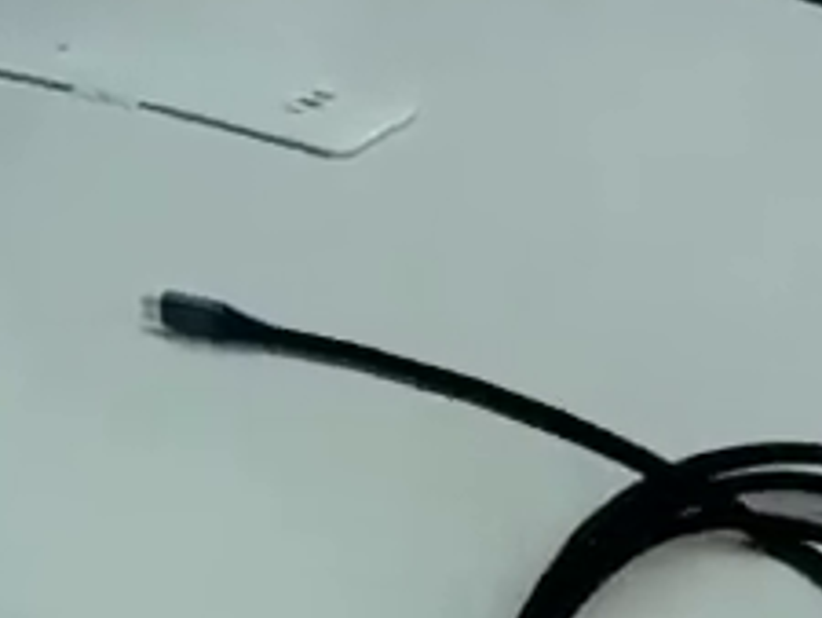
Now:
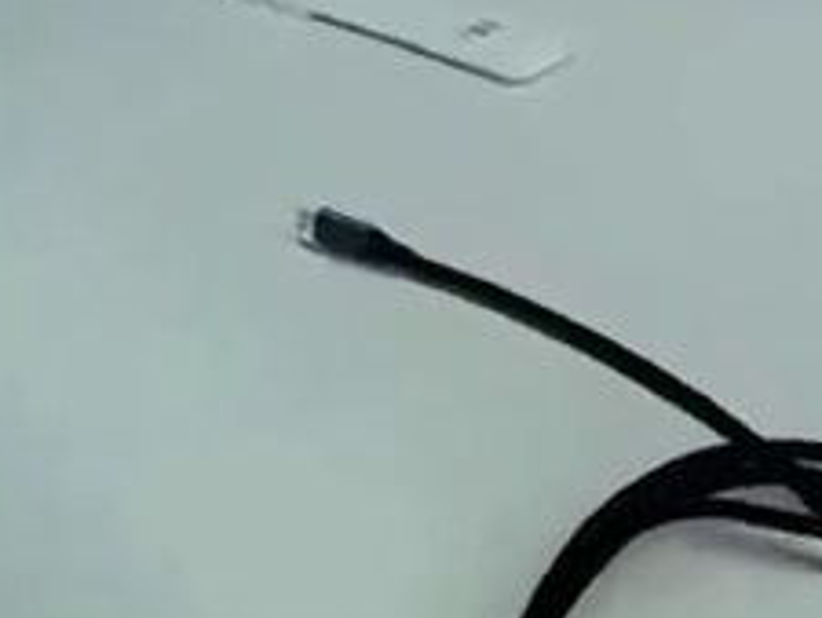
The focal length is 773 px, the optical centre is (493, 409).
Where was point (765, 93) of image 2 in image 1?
[630, 135]
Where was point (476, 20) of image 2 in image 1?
[308, 92]
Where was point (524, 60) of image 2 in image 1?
[351, 131]
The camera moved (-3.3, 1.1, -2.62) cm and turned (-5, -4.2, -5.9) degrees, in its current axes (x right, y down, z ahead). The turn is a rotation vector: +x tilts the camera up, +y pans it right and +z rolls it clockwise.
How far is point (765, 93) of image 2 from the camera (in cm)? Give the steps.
Same point in image 1: (630, 135)
Lens distortion: too large to triangulate
Depth by eye ≈ 33.6 cm
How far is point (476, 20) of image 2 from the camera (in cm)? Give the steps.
Same point in image 1: (308, 92)
Lens distortion: too large to triangulate
Depth by eye ≈ 34.1 cm
